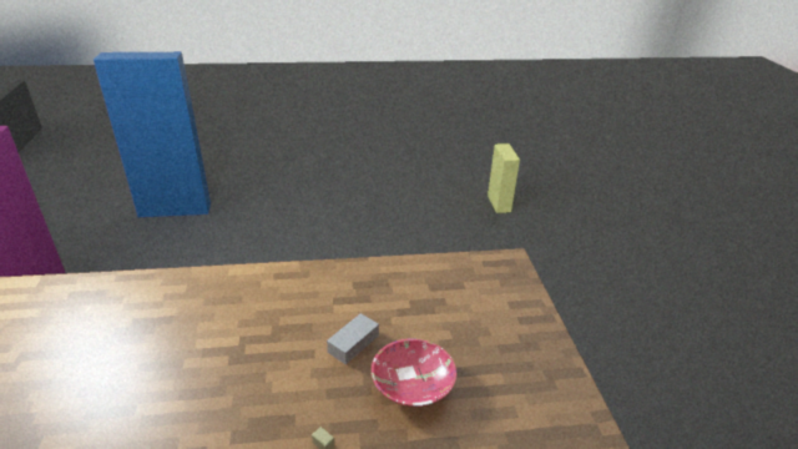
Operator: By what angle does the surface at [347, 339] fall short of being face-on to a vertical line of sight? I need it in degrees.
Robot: roughly 1 deg
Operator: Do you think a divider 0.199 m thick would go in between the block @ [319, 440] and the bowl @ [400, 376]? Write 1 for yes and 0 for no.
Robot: 0
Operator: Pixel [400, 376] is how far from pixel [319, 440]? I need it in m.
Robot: roughly 0.183 m
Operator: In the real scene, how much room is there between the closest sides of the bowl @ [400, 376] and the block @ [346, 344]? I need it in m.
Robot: roughly 0.046 m
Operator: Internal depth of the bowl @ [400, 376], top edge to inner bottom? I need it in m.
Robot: roughly 0.029 m
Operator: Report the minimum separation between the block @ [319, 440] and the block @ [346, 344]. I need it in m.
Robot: roughly 0.143 m
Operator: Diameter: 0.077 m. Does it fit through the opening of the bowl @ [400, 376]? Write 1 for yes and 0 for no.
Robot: 1
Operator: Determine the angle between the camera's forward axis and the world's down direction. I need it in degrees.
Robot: roughly 56 deg
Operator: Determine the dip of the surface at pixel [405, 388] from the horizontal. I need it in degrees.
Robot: roughly 0 deg
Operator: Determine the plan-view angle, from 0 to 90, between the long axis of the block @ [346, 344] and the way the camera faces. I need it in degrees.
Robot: roughly 37 deg
